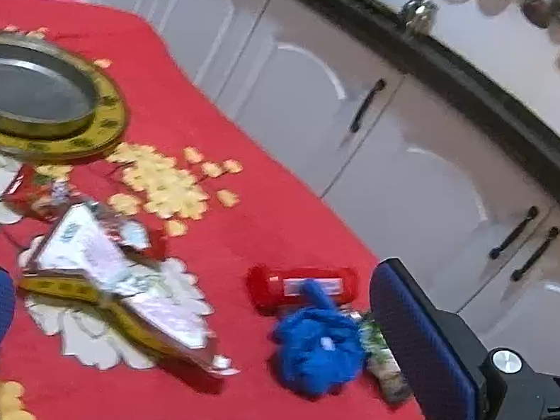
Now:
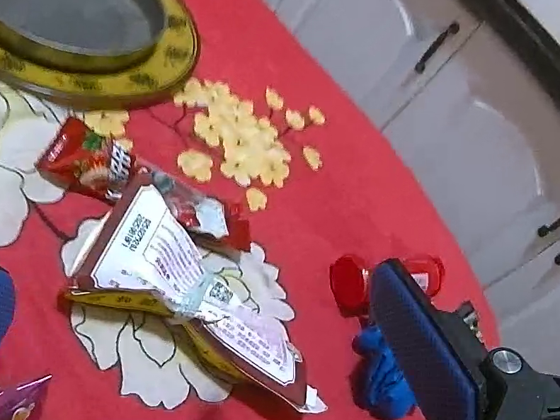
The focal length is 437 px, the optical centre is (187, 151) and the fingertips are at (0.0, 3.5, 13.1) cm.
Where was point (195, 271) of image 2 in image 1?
[118, 265]
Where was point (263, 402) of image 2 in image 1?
[187, 373]
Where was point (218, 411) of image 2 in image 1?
[145, 376]
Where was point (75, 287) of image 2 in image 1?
[25, 272]
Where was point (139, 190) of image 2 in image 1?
[72, 206]
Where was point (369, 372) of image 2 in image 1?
[286, 356]
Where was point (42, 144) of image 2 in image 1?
[5, 183]
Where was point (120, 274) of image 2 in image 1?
[57, 259]
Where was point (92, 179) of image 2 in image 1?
[40, 206]
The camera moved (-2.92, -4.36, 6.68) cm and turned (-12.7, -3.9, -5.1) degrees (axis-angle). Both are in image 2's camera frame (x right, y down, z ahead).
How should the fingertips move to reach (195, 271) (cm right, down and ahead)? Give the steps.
Same point in image 1: (118, 265)
Lens distortion: small
Without the rotation = (118, 265) rotated by (12.7, 3.9, 5.1) degrees = (145, 160)
Parallax in y = 160 - 271 = -111 px
Pixels from centre = 160 - 151 = 9 px
Depth = (focal length * move down - pixels from centre * move ahead) / parallax = (437 * (-4.36) - 9 * 6.68) / (-111) = (-1905.32 - 60.12) / (-111) = -1965.44 / (-111) = 17.7 cm
Right of the camera = (x - centre x) * depth / focal length = (195 - 187) * 17.7 / 437 = 0.3 cm
Down from the camera = (y - centre y) * depth / focal length = (271 - 151) * 17.7 / 437 = 4.9 cm
From the fingertips = (right, down, depth) - fingertips = (0.3, 4.9, 17.7) - (0.0, 3.5, 13.1) = (0.3, 1.4, 4.6) cm
Between the fingers? no
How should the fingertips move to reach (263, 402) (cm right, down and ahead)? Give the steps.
Same point in image 1: (187, 373)
Lens distortion: too large to triangulate
Depth by eye ≈ 17.4 cm
Right of the camera ≈ 3.5 cm
Down from the camera ≈ 11.5 cm
From the fingertips = (right, down, depth) - fingertips = (3.5, 11.5, 17.4) - (0.0, 3.5, 13.1) = (3.5, 8.0, 4.3) cm
Between the fingers? no
